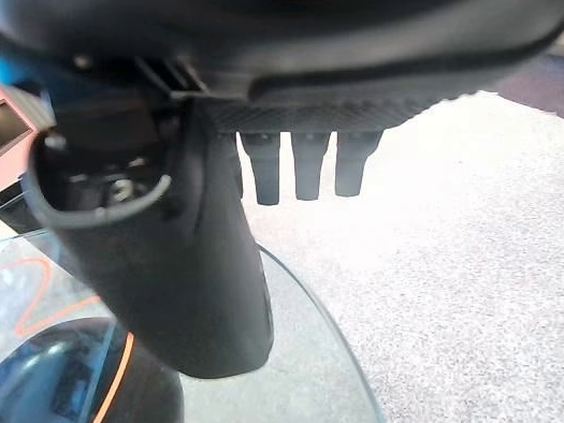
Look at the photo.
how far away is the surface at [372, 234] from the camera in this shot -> It's 68.6 centimeters away.
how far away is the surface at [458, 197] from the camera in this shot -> It's 67.9 centimeters away.
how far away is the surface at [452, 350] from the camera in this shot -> It's 44.4 centimeters away.
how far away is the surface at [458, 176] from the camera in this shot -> It's 73.4 centimeters away.
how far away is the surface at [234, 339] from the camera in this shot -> It's 8.1 centimeters away.
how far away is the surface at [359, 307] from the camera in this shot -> It's 55.5 centimeters away.
